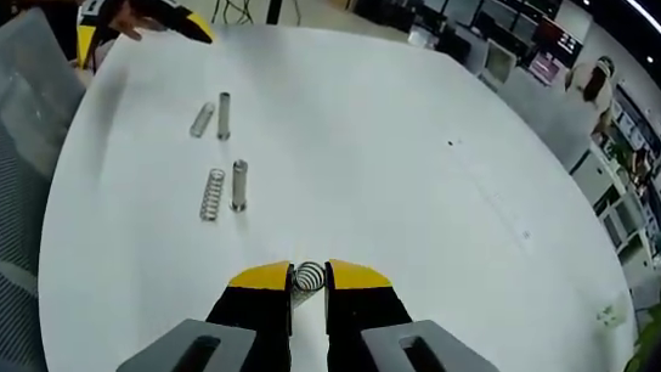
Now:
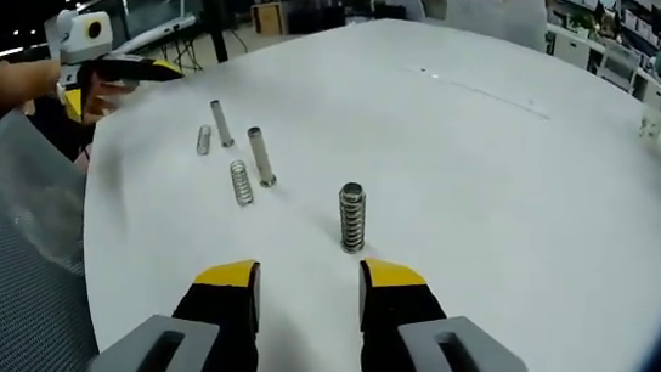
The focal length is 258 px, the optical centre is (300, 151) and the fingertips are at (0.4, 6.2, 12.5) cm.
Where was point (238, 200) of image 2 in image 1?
[202, 211]
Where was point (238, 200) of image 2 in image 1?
[202, 211]
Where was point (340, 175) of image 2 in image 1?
[308, 234]
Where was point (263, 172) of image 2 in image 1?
[236, 195]
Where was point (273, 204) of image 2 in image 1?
[233, 233]
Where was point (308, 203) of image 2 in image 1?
[264, 245]
